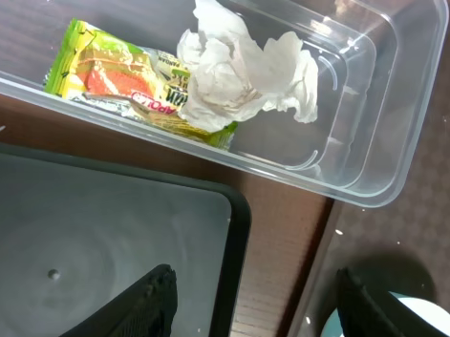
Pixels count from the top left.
If the jaws kept going straight ahead, would they pass within 0.62 inches of the tissue at (249, 79)?

no

Please estimate how far the tissue at (249, 79) lies ahead of the gripper tips along its pointing axis. Answer in a sentence.

In the gripper's forward direction, the gap from the tips to the tissue at (249, 79) measures 5.1 inches.

